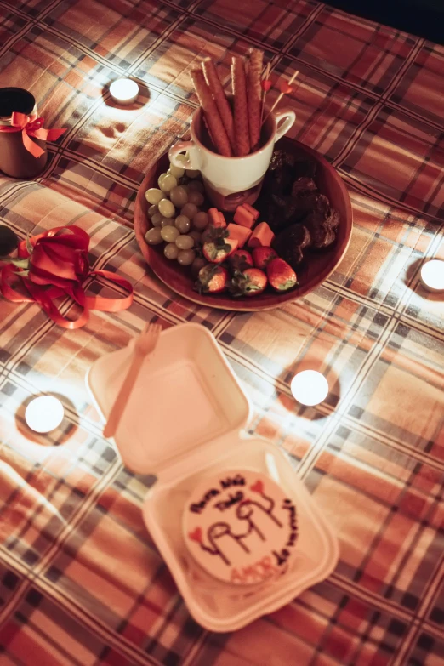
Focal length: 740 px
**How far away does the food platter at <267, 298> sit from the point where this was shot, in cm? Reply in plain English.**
Along the camera's viewing axis, the food platter at <267, 298> is 77.8 centimeters out.

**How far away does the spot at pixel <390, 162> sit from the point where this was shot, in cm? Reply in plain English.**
Along the camera's viewing axis, the spot at pixel <390, 162> is 92.6 centimeters out.

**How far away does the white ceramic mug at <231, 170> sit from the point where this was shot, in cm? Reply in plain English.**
Along the camera's viewing axis, the white ceramic mug at <231, 170> is 75.7 centimeters out.

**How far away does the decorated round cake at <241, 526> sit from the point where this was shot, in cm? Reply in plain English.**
Along the camera's viewing axis, the decorated round cake at <241, 526> is 64.0 centimeters out.

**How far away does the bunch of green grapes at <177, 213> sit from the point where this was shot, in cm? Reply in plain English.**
Along the camera's viewing axis, the bunch of green grapes at <177, 213> is 81.8 centimeters out.

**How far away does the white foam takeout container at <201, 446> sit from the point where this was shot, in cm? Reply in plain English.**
Along the camera's viewing axis, the white foam takeout container at <201, 446> is 67.8 centimeters out.

